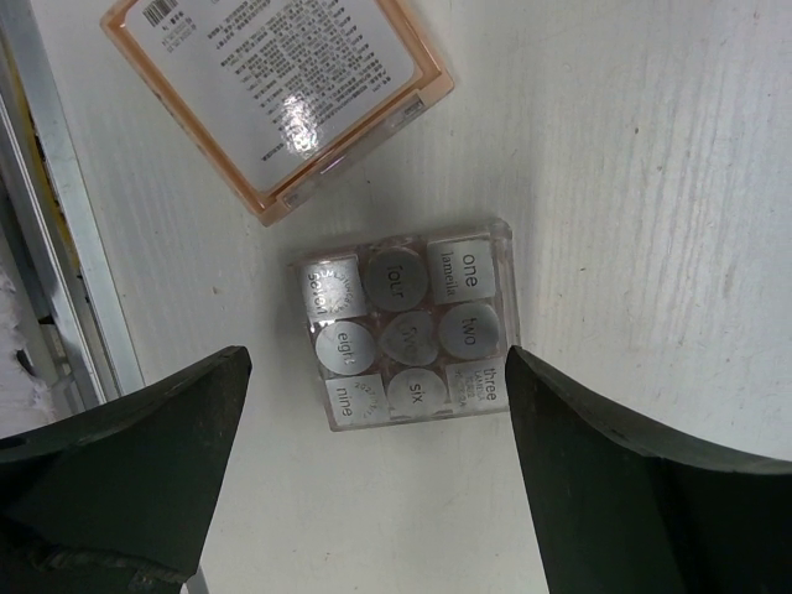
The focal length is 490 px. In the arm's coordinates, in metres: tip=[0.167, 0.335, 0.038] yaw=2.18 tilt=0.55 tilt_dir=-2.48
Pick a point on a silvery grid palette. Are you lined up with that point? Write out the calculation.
Silvery grid palette: at (402, 328)
Spot straight below the gripper: (378, 342)
Offset right in the image ≈ 0.008 m
Offset up in the image ≈ 0.005 m
Image right, in the arm's axes = (cos(yaw), sin(yaw)) = (cos(2.18), sin(2.18)) = (-0.572, 0.820)
Image up, in the arm's axes = (-sin(yaw), cos(yaw)) = (-0.820, -0.572)
Move = offset right × image right + offset up × image up = 0.008 × (-0.572, 0.820) + 0.005 × (-0.820, -0.572) = (-0.009, 0.004) m
New position = tip + move = (0.167, 0.335) + (-0.009, 0.004) = (0.158, 0.339) m
Distance to move = √((-0.009)² + 0.004²) = 0.010 m
Lined up (within 0.02 m)? 0.010 < 0.02, so yes
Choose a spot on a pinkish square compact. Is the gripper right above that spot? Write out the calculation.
Pinkish square compact: at (279, 99)
Spot straight below the gripper: (378, 342)
Offset right in the image ≈ -0.028 m
Offset up in the image ≈ 0.074 m
Image right, in the arm's axes = (cos(yaw), sin(yaw)) = (cos(2.18), sin(2.18)) = (-0.572, 0.820)
Image up, in the arm's axes = (-sin(yaw), cos(yaw)) = (-0.820, -0.572)
Move = offset right × image right + offset up × image up = -0.028 × (-0.572, 0.820) + 0.074 × (-0.820, -0.572) = (-0.045, -0.065) m
New position = tip + move = (0.167, 0.335) + (-0.045, -0.065) = (0.122, 0.270) m
Distance to move = √((-0.045)² + (-0.065)²) = 0.079 m
Lined up (within 0.02 m)? 0.079 ≥ 0.02, so no
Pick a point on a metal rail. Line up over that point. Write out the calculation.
Metal rail: at (62, 248)
Spot straight below the gripper: (378, 342)
Offset right in the image ≈ -0.115 m
Offset up in the image ≈ 0.026 m
Image right, in the arm's axes = (cos(yaw), sin(yaw)) = (cos(2.18), sin(2.18)) = (-0.572, 0.820)
Image up, in the arm's axes = (-sin(yaw), cos(yaw)) = (-0.820, -0.572)
Move = offset right × image right + offset up × image up = -0.115 × (-0.572, 0.820) + 0.026 × (-0.820, -0.572) = (0.044, -0.109) m
New position = tip + move = (0.167, 0.335) + (0.044, -0.109) = (0.211, 0.226) m
Distance to move = √(0.044² + (-0.109)²) = 0.118 m
Lined up already (within 0.02 m)? 0.118 ≥ 0.02, so no
